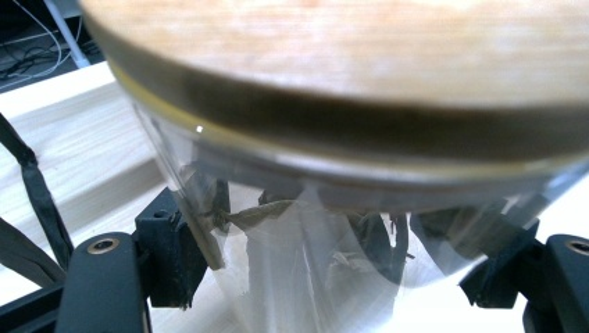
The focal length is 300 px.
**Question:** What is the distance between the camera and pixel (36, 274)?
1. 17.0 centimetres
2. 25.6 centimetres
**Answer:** 1. 17.0 centimetres

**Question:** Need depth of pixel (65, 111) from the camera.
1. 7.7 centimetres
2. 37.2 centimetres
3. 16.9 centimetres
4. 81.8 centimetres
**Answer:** 2. 37.2 centimetres

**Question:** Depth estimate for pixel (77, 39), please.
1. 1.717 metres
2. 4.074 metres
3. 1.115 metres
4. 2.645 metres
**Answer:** 1. 1.717 metres

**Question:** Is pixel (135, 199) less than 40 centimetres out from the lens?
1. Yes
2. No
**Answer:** 1. Yes

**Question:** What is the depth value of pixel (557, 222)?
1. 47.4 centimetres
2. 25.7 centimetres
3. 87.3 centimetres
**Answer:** 2. 25.7 centimetres

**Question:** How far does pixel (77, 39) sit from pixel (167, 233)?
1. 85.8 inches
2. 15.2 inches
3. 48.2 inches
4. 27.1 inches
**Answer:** 1. 85.8 inches

